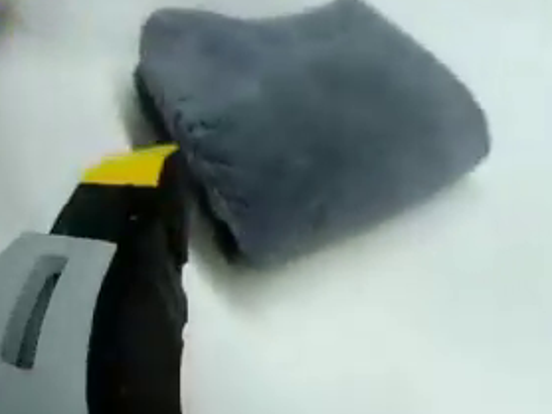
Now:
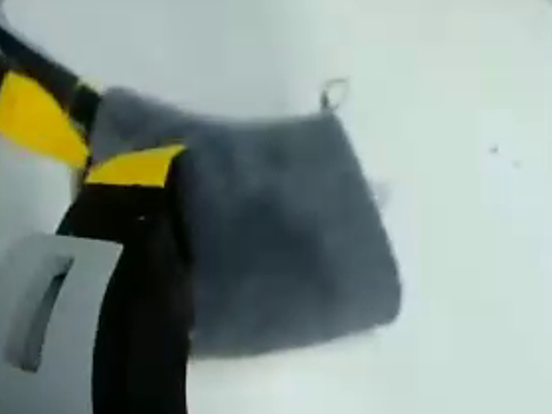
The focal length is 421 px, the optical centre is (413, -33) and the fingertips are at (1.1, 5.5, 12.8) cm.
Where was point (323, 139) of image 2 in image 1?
[352, 14]
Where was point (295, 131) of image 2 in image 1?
[330, 11]
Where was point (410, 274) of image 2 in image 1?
[488, 107]
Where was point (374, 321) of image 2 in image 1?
[470, 160]
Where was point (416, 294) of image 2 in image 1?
[498, 135]
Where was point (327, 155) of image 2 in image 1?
[363, 24]
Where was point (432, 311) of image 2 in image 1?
[513, 169]
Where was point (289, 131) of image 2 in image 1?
[326, 11]
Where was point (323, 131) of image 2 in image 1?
[350, 10]
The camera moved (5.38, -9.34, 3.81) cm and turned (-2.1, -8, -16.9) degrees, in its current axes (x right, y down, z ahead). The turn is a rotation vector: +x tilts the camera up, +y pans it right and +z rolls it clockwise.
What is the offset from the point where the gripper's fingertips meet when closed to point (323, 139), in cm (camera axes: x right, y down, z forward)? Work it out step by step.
Match in image 1: (352, 14)
Lens distortion: too large to triangulate
Estimated depth ≈ 29.7 cm
Right of the camera ≈ -6.9 cm
Down from the camera ≈ 13.1 cm
From the fingertips = (right, down, depth) - fingertips = (-6.9, 13.1, 29.7) - (1.1, 5.5, 12.8) = (-8.0, 7.6, 16.9) cm
Between the fingers? no
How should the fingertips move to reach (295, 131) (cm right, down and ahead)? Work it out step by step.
Match in image 1: (330, 11)
Lens distortion: too large to triangulate
Estimated depth ≈ 28.7 cm
Right of the camera ≈ -8.8 cm
Down from the camera ≈ 12.2 cm
From the fingertips = (right, down, depth) - fingertips = (-8.8, 12.2, 28.7) - (1.1, 5.5, 12.8) = (-9.9, 6.7, 15.9) cm
Between the fingers? no
